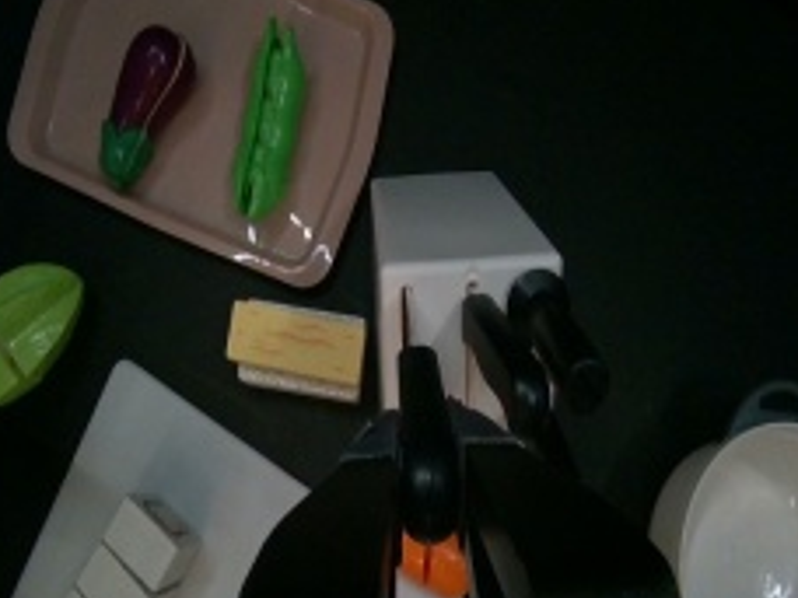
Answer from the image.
Moving the black cleaver handle horizontally to reach the eggplant: right or left? Answer in JSON.
=> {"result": "left"}
Moving the pink tray at (341, 61) toward the yellow block at (292, 347): up or down, as seen in the picture? Answer in JSON.
=> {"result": "down"}
In the wrist camera image, does the black cleaver handle need to be moved right or left to be at the yellow block at (292, 347)? Answer in JSON.
=> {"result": "left"}
The cutting board at (89, 480) stays put while the black cleaver handle is moved to it. Is that move closer to the camera or farther from the camera? Answer in JSON.
=> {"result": "farther"}
